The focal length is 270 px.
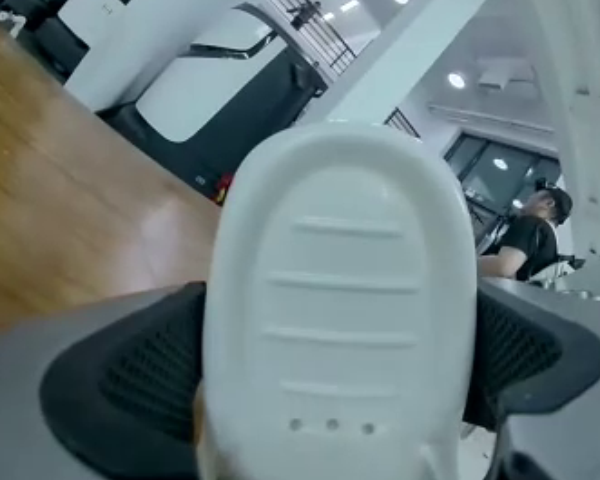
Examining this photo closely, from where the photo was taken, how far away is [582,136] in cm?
173.8

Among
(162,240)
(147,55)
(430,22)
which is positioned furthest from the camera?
(147,55)

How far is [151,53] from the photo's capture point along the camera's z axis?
1095mm

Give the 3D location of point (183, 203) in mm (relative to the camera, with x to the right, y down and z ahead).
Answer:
(-214, -59, 496)

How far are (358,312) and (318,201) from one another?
0.032m

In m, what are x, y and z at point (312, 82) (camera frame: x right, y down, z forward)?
(0.051, -0.807, 1.251)

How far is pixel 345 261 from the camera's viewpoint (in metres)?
0.076

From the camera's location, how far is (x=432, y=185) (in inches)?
2.81

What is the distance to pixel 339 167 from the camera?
0.246ft

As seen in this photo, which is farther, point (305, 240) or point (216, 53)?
point (216, 53)

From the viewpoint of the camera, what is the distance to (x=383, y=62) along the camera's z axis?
87.9 cm

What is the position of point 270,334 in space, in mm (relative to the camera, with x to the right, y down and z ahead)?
(-8, 26, 79)

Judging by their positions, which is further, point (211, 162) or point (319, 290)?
point (211, 162)

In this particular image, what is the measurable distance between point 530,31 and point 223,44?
2090 millimetres

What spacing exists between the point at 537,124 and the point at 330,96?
22.356 feet

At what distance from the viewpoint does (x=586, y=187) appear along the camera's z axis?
2306 mm

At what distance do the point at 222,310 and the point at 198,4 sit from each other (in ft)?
4.971

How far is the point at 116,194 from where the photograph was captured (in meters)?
0.353

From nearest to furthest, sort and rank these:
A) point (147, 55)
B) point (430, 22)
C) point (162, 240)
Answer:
point (162, 240) → point (430, 22) → point (147, 55)

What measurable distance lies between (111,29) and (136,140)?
543 millimetres

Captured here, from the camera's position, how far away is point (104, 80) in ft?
3.042

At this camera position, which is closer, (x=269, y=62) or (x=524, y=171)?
(x=269, y=62)

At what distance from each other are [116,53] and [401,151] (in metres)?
1.289
